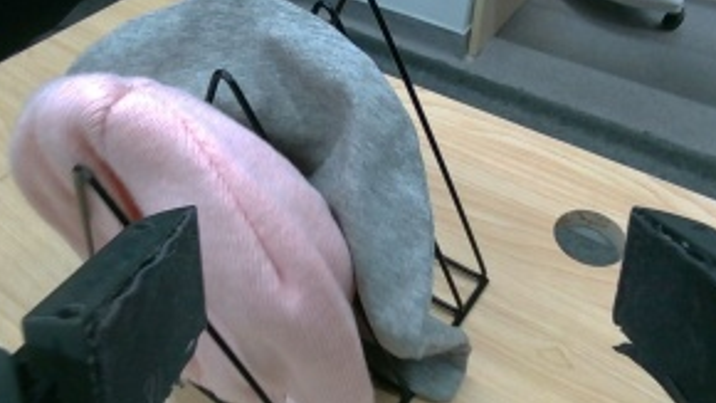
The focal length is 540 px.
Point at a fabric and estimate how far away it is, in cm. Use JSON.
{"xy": [171, 156], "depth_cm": 16.5}
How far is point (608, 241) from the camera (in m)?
0.371
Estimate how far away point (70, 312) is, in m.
0.062
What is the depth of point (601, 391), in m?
0.300
